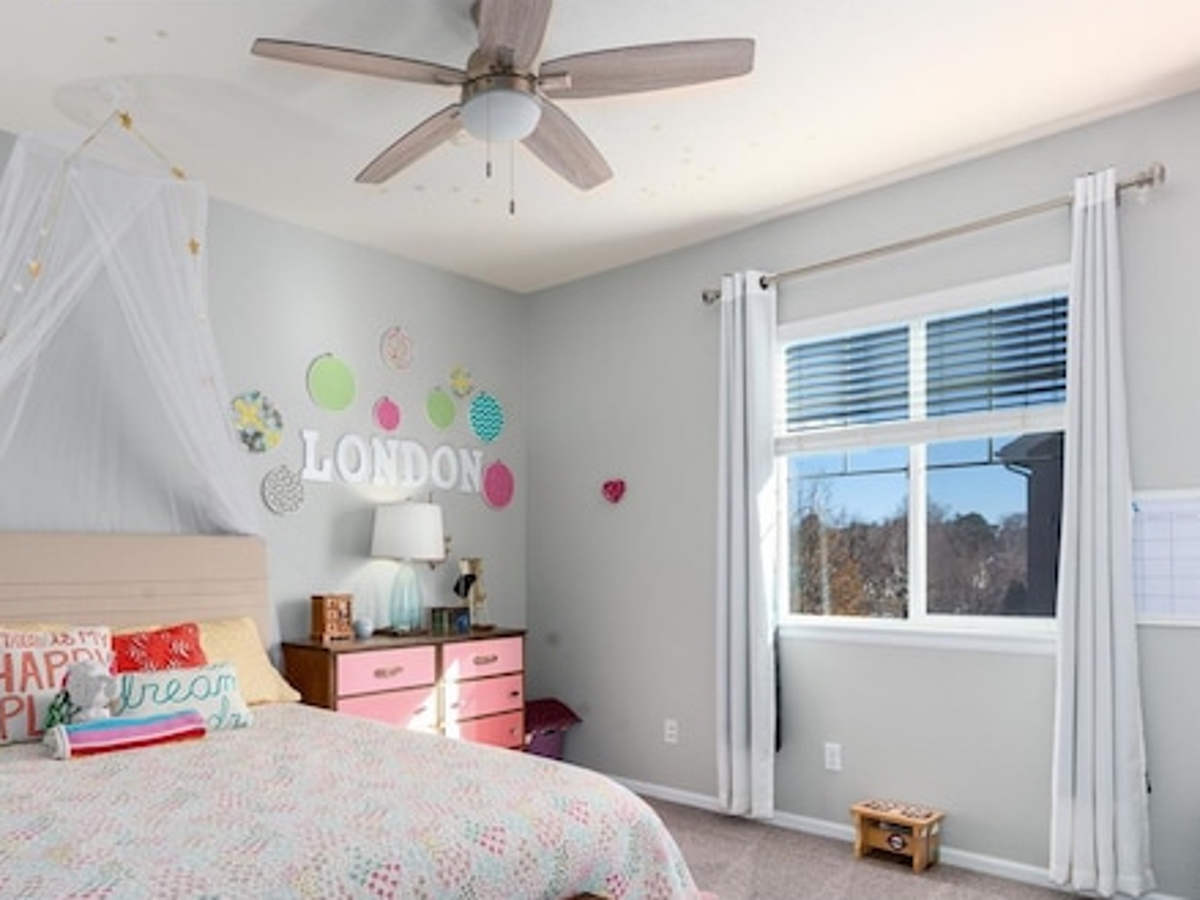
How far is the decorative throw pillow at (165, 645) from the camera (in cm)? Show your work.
Edges: (113, 654), (202, 643)
Physical size ≈ 30.8 cm
Size in the image = √((202 - 113)² + (654 - 643)²) = 90 px
Focal length ≈ 900 px
Depth = focal length × physical size / size in the image = 900 × 30.8 / 90 = 308.0 cm
